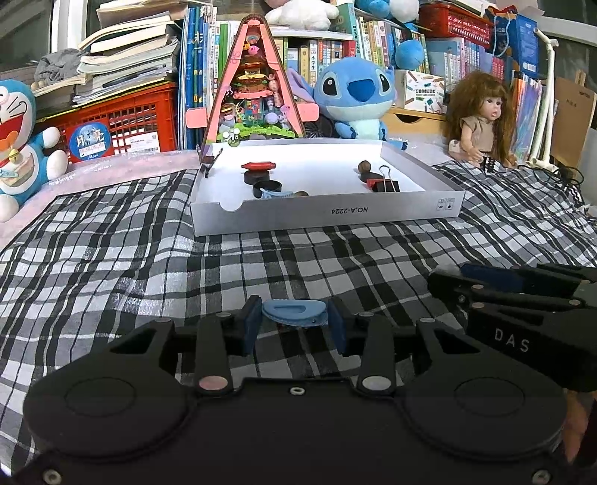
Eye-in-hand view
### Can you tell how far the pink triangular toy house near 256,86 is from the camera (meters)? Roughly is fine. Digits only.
0.40

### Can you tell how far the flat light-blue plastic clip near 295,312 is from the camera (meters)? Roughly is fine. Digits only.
0.14

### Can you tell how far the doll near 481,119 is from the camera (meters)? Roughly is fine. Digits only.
0.49

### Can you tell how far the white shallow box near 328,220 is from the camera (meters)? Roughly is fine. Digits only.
0.26

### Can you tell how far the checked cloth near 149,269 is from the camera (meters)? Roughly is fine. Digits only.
0.20

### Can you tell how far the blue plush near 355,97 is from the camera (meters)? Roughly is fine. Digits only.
0.42

